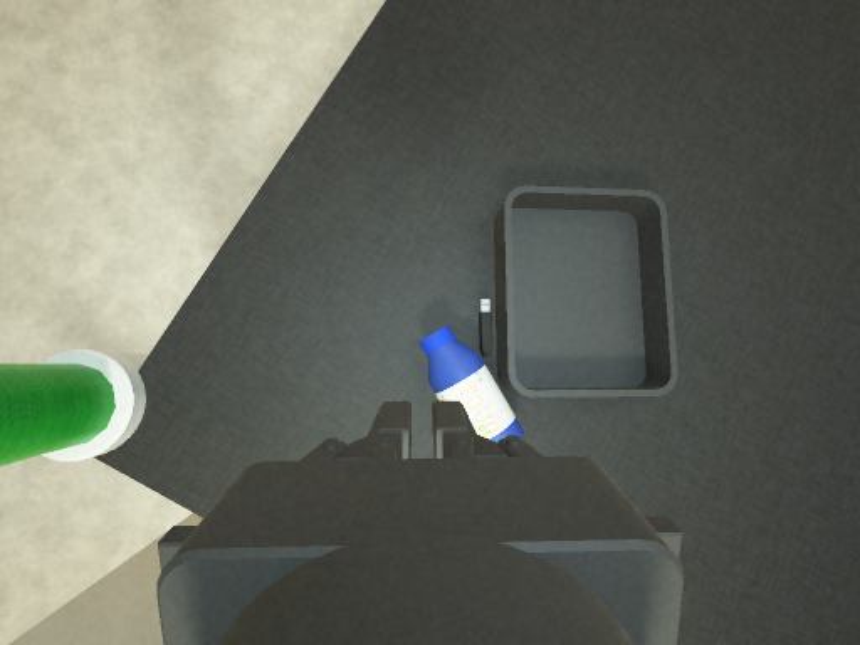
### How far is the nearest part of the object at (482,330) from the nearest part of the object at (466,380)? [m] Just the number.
0.010

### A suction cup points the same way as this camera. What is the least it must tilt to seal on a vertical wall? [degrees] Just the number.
82

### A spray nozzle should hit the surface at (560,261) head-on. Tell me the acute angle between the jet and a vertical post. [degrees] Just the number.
0

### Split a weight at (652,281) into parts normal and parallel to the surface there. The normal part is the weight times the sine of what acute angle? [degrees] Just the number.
0

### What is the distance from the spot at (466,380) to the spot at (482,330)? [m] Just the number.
0.062

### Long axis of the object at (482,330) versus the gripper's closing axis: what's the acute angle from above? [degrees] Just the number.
89

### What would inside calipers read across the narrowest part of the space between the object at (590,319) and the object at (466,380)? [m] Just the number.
0.009

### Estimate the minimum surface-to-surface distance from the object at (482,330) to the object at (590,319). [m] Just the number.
0.006

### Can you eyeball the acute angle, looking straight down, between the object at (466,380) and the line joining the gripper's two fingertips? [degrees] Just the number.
60

